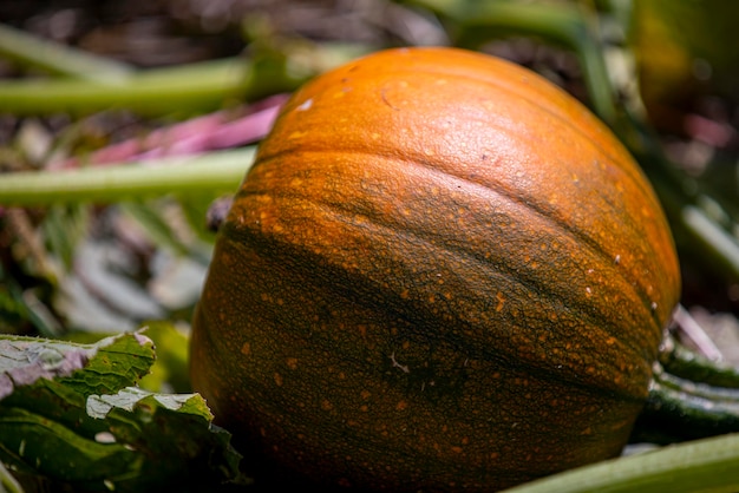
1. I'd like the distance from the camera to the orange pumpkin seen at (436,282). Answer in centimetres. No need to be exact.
About 53 cm.
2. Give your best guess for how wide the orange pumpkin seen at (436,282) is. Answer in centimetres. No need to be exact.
21 cm wide.
